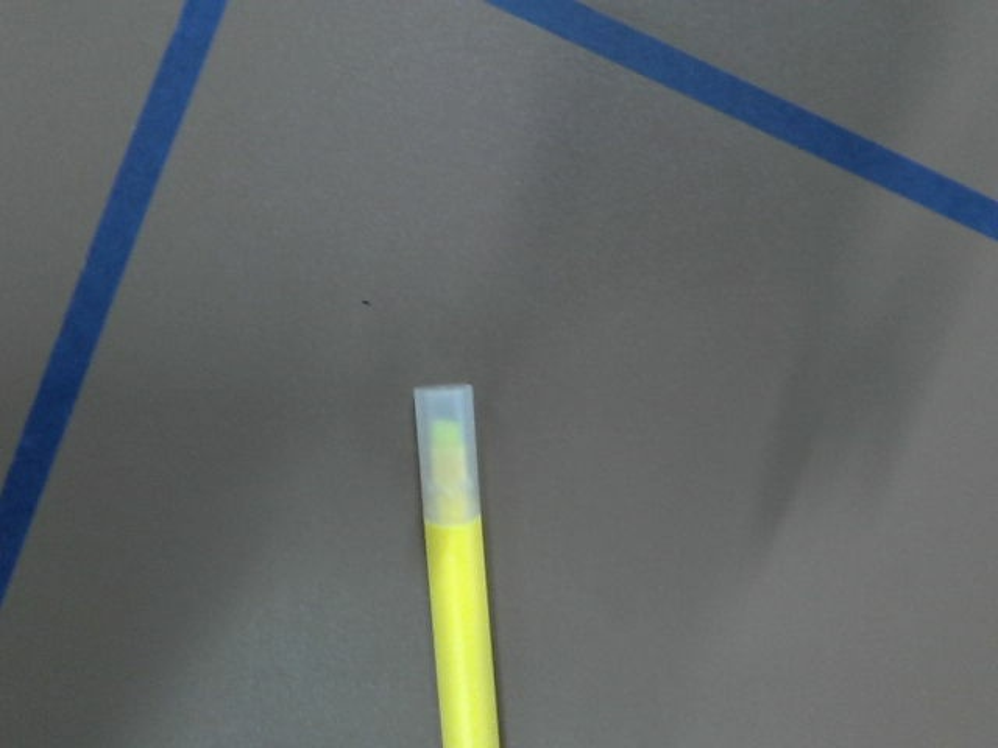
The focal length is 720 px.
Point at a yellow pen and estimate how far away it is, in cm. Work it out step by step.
Location: (445, 409)
Endpoints: (427, 570), (483, 565)
Apparent span = √((483 - 427)² + (570 - 565)²) = 56 px
Real span ≈ 1.5 cm
Distance from the camera = focal length × real span / apparent span = 720 × 1.5 / 56 = 19.3 cm
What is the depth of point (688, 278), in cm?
20.0
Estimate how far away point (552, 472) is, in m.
0.203
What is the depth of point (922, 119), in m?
0.201
